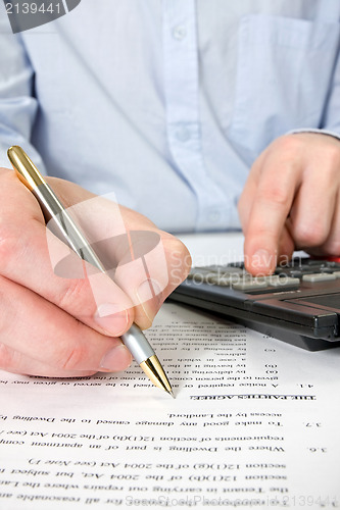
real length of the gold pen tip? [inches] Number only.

0.7

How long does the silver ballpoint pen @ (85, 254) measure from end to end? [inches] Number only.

4.7

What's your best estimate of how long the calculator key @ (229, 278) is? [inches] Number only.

0.8

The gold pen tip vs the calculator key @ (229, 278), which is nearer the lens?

gold pen tip

